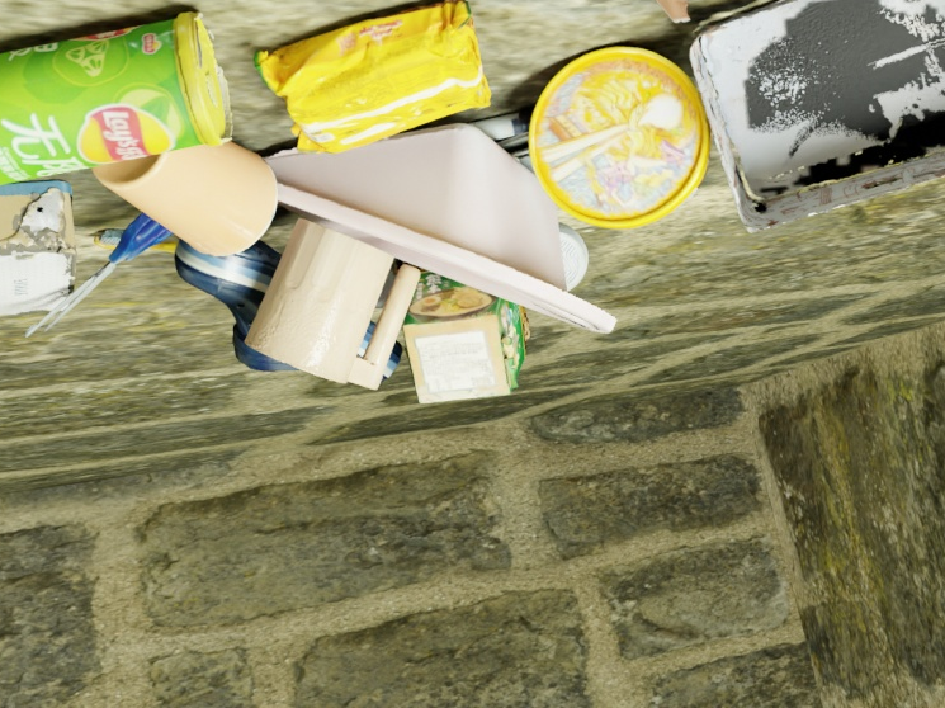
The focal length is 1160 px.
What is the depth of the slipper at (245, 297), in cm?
98.1
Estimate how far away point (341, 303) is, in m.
0.851
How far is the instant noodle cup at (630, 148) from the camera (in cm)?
80.8
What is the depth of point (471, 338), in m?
0.936
